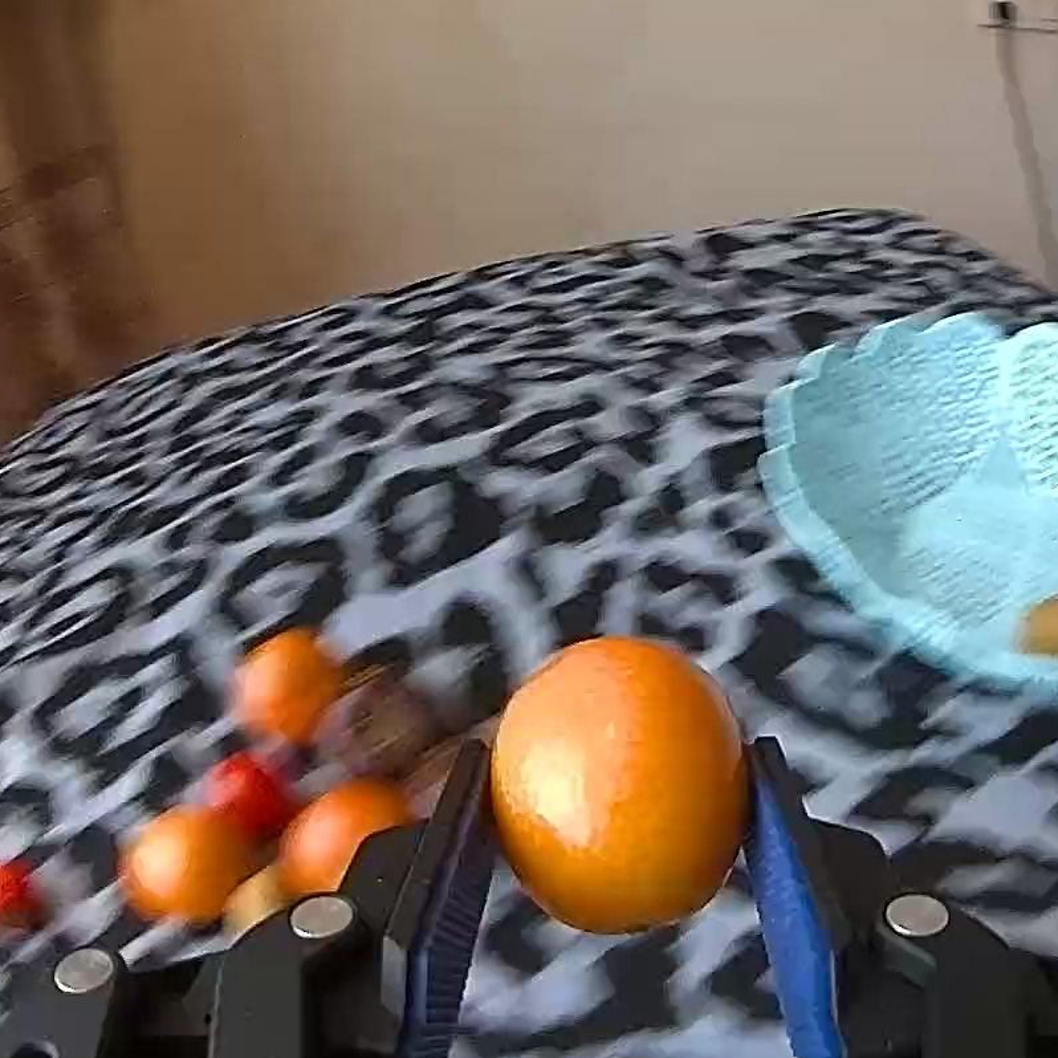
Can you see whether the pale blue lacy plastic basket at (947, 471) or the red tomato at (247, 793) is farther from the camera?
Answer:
The pale blue lacy plastic basket
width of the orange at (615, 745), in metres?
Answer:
0.034 m
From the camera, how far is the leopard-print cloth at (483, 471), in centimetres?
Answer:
37.4 cm
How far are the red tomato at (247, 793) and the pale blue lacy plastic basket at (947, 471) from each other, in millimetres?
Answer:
308 mm
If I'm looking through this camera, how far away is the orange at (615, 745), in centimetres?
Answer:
10.3 cm
